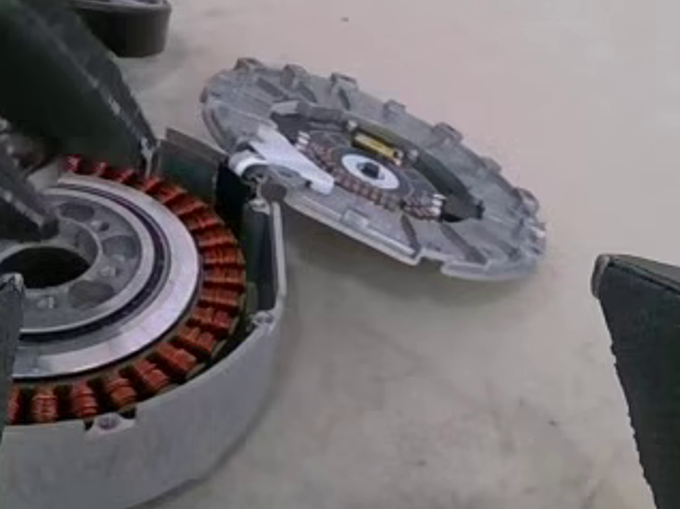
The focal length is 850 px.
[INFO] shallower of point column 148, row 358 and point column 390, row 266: point column 148, row 358
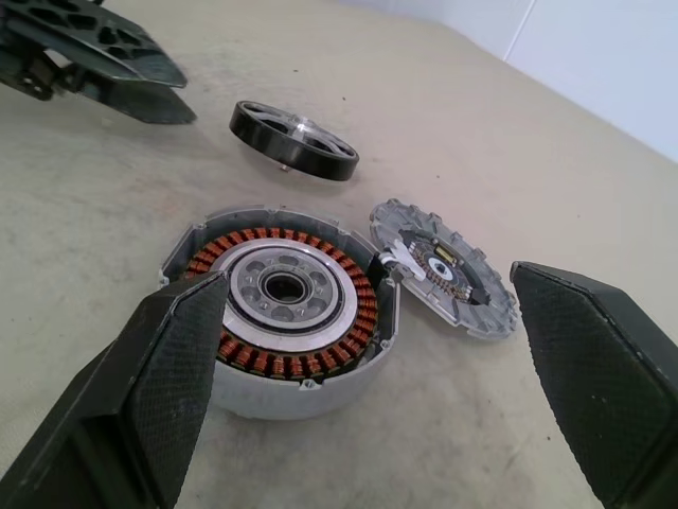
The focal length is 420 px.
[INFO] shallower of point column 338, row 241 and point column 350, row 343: point column 350, row 343
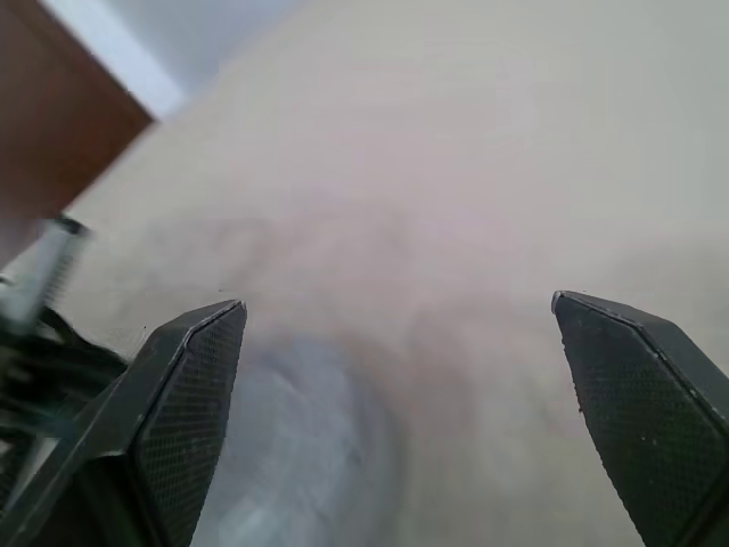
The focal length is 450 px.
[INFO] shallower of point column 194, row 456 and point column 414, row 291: point column 194, row 456
